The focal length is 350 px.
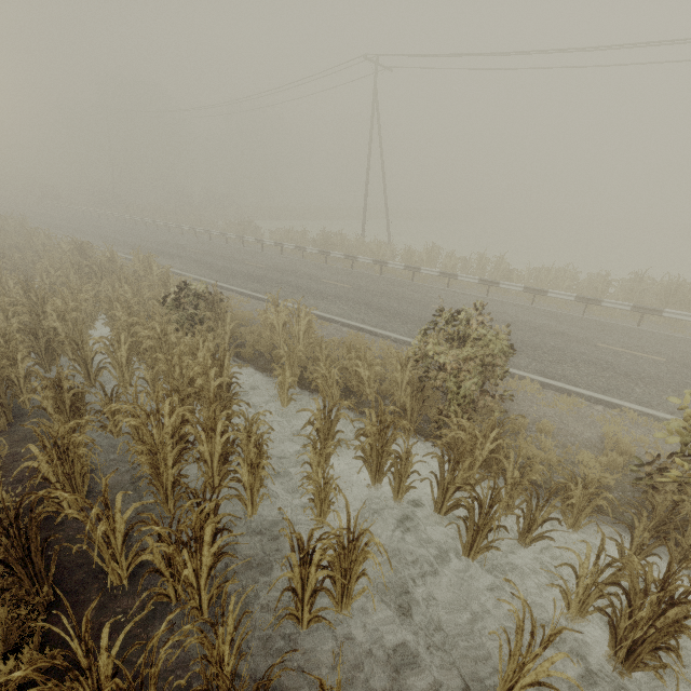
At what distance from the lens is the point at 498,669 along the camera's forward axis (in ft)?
13.3

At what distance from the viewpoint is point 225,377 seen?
7.58 metres

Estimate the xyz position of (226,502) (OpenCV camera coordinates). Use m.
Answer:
(-2.03, 2.68, 5.89)

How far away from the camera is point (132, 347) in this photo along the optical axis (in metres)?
9.73

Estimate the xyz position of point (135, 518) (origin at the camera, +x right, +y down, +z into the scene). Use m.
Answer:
(-3.33, 2.75, 5.48)

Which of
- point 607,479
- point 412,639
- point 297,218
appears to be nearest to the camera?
point 412,639

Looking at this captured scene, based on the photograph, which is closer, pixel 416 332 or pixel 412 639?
pixel 412 639

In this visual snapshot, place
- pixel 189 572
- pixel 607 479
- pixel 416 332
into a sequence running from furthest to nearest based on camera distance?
pixel 416 332
pixel 607 479
pixel 189 572

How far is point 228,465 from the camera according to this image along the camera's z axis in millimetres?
5223

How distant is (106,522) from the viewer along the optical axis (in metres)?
3.87

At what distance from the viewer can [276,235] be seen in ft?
85.1

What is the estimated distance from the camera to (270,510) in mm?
5816

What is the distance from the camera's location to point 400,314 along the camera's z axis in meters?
13.4

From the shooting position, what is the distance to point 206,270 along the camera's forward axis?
60.3 feet

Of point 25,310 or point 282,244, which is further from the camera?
point 282,244

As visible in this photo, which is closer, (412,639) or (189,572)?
(189,572)
